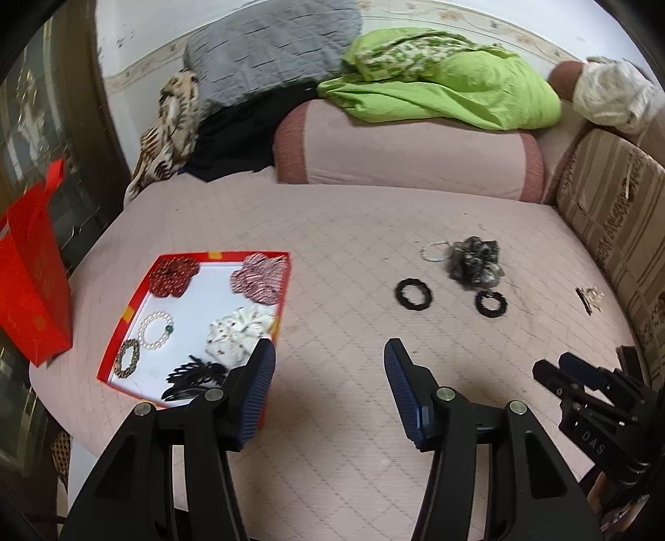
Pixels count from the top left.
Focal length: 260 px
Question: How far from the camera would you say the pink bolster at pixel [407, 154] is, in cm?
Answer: 57.2 cm

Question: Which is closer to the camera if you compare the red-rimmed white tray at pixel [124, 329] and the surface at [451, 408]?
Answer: The surface at [451, 408]

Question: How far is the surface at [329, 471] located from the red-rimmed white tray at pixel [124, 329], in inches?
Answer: 14.2 in

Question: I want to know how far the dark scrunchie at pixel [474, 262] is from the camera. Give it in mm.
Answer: 346 mm

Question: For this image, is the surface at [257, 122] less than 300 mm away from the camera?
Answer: No

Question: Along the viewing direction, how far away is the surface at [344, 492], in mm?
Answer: 187 mm

